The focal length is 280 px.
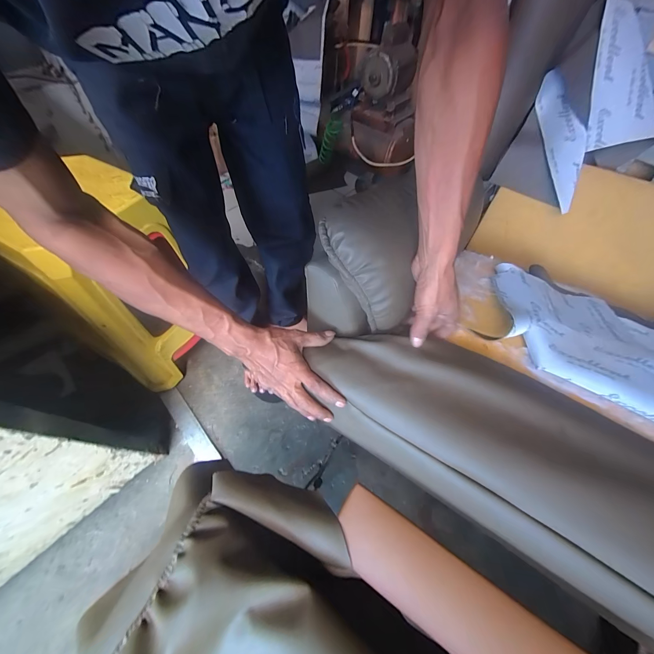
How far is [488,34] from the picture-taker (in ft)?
0.787

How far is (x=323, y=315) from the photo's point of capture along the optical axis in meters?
0.469

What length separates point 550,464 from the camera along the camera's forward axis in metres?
0.354

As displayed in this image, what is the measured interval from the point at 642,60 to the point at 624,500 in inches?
30.94

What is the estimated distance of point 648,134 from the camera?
56.1cm

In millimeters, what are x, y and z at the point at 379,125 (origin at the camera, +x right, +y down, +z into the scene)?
(208, -807, 1111)

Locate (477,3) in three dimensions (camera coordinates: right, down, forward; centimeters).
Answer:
(12.5, -26.9, 23.1)

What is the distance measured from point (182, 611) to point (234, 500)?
0.104 meters

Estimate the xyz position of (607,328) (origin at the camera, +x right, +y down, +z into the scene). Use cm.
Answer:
(52.0, 0.2, 51.5)

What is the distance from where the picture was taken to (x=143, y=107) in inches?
15.09

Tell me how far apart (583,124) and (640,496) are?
0.709 meters

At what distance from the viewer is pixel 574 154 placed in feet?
2.012

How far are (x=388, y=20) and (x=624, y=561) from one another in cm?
192.3

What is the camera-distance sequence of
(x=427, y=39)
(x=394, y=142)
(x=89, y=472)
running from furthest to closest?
(x=394, y=142)
(x=89, y=472)
(x=427, y=39)

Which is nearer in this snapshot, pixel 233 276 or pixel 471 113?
pixel 471 113

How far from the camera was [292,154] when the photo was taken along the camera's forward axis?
534mm

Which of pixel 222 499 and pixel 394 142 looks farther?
pixel 394 142

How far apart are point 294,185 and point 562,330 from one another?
0.566 metres

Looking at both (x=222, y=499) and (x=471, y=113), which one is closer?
(x=471, y=113)

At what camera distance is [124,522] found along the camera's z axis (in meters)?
0.659

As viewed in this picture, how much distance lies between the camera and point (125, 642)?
0.930ft

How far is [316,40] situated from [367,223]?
1.196m

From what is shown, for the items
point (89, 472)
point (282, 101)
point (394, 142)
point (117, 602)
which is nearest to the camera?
point (117, 602)
